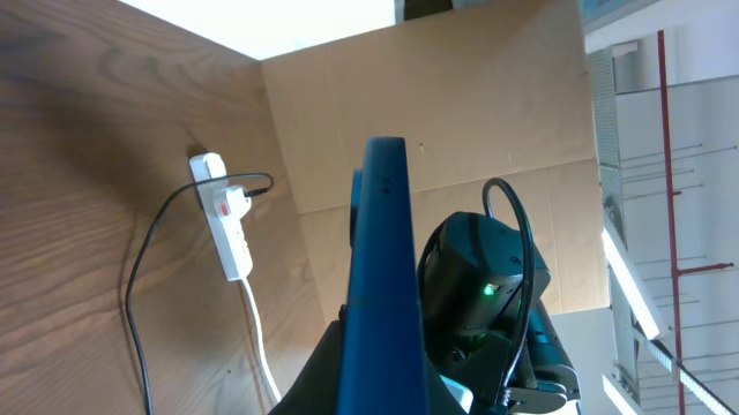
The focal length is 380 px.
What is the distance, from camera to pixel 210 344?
523mm

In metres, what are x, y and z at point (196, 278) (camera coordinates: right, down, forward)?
(-0.245, 0.098, 0.522)

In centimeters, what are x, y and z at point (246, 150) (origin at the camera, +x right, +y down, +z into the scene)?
(-25.6, -11.8, 76.4)

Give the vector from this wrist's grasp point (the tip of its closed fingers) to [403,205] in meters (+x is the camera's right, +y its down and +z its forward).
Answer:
(0.009, -0.034, 0.005)

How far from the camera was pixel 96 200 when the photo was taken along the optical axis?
1.248ft

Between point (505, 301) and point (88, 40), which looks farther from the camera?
point (88, 40)

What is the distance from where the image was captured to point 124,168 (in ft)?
1.40

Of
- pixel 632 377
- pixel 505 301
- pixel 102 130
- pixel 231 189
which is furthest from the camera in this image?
pixel 632 377

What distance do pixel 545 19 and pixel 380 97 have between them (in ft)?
1.33

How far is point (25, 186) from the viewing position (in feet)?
1.03

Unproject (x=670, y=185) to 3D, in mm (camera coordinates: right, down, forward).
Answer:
(2245, -174, 2799)

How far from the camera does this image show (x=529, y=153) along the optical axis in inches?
35.53

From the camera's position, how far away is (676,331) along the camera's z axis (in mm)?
3068

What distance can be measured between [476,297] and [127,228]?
0.39 meters

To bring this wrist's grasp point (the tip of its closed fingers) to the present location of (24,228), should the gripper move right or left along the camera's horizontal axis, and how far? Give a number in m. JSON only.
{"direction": "left", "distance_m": 0.286}

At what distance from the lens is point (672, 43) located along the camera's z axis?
99.42 inches

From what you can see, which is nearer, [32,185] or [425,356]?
[425,356]

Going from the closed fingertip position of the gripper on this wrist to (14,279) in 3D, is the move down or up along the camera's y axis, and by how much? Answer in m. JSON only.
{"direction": "down", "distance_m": 0.023}

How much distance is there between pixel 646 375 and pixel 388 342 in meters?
4.25

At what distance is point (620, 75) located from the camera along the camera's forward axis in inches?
112.13

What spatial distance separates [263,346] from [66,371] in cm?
38.0

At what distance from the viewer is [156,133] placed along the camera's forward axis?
0.49 metres

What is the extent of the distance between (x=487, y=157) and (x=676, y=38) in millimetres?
2601

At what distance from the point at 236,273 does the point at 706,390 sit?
348.3 centimetres

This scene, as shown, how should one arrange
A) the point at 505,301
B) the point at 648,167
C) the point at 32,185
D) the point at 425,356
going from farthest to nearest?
1. the point at 648,167
2. the point at 32,185
3. the point at 505,301
4. the point at 425,356

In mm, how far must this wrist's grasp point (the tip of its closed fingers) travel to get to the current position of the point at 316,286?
991
